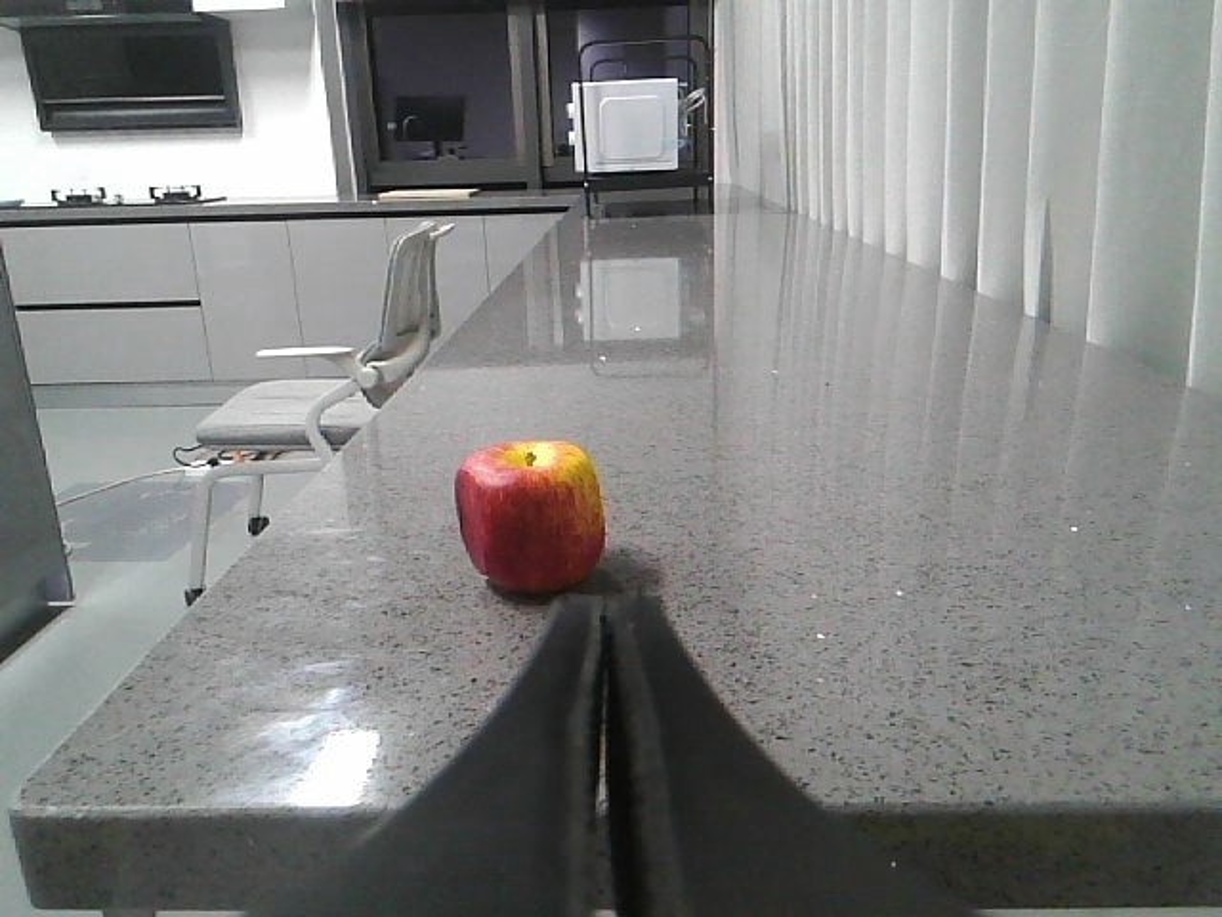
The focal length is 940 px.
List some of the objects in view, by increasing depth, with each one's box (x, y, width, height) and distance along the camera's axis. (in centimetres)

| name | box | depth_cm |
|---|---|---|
| red apple | [454, 441, 151, 153] | 42.7 |
| white curtain | [714, 0, 508, 394] | 103.3 |

